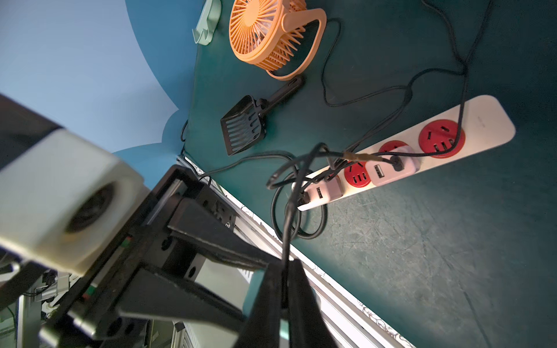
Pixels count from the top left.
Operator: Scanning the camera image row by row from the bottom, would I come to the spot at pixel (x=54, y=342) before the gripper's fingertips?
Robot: Yes.
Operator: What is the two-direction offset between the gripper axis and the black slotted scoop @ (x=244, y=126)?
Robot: The gripper should go 8.3 centimetres left and 3.5 centimetres down.
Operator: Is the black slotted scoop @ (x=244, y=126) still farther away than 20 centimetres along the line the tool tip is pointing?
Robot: Yes.
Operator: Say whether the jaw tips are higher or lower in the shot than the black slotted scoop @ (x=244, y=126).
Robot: In the shot, the jaw tips appear lower than the black slotted scoop @ (x=244, y=126).
